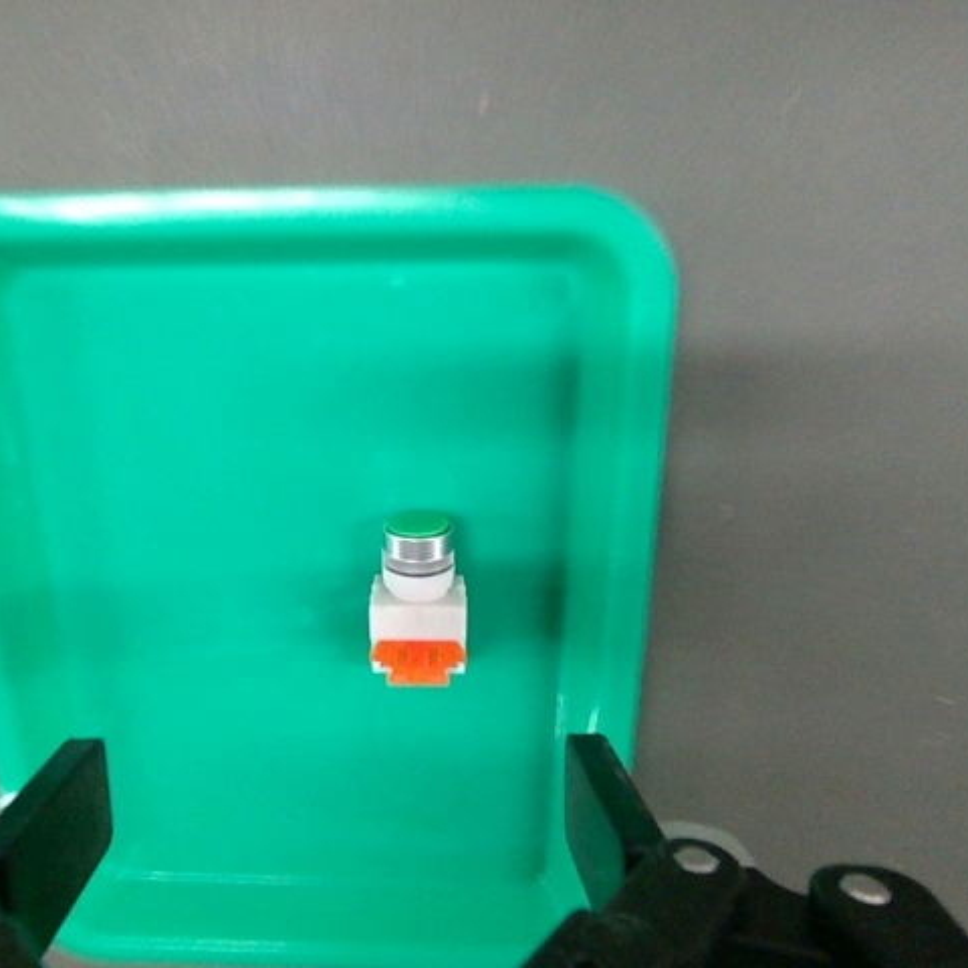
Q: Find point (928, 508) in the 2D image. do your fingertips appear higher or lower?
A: lower
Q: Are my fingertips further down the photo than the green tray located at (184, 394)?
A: yes
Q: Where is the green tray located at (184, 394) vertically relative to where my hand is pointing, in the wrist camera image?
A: 3.4 inches up
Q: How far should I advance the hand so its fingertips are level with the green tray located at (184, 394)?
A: 5.5 inches
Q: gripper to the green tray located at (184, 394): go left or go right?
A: left
